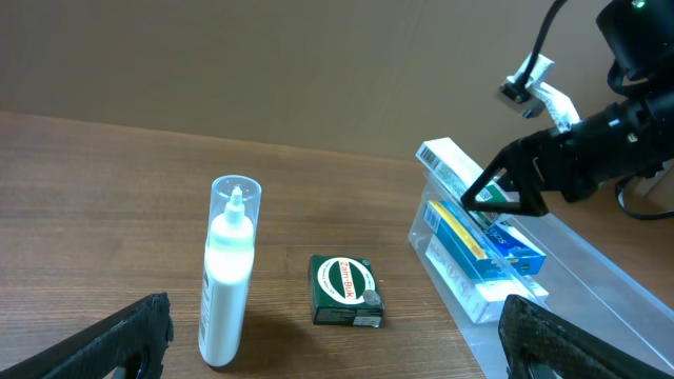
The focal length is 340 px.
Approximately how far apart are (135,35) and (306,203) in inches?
13.28

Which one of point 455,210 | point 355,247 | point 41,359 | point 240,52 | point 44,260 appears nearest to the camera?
point 41,359

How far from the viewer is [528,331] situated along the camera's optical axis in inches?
3.21

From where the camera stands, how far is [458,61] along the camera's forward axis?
1.949ft

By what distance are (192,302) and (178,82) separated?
14.42 inches

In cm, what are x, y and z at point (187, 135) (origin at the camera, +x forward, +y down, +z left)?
(56.1, -9.1, 24.7)

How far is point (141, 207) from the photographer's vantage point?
1.251 feet

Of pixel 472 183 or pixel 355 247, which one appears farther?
pixel 355 247

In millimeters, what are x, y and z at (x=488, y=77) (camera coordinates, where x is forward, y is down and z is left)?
(623, -207, -275)

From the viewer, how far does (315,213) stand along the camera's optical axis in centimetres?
45.4

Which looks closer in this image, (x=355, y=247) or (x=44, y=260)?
(x=44, y=260)

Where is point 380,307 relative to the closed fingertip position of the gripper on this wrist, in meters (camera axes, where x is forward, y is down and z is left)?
(0.209, 0.071, -0.039)

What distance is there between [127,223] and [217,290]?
20.9 centimetres

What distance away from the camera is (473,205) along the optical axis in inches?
13.29

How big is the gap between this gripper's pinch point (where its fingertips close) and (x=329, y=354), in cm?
21.1

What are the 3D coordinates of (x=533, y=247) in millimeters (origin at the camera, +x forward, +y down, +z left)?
(347, 59, -200)

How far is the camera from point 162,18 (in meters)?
0.470

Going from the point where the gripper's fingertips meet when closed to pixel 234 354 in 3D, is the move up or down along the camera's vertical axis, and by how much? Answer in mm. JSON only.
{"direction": "down", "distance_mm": 89}

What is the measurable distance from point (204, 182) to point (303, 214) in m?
0.139

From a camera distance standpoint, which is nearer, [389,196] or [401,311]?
[401,311]

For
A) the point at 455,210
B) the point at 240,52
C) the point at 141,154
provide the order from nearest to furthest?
the point at 455,210 < the point at 141,154 < the point at 240,52

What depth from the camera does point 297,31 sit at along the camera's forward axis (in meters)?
0.515

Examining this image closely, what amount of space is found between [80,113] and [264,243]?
0.380m

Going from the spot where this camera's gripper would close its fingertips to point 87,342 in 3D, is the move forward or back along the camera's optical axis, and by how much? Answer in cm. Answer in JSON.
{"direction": "back", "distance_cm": 2.9}

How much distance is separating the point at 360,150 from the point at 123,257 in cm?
43.7

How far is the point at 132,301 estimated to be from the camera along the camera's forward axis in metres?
0.278

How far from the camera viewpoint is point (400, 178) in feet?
2.001
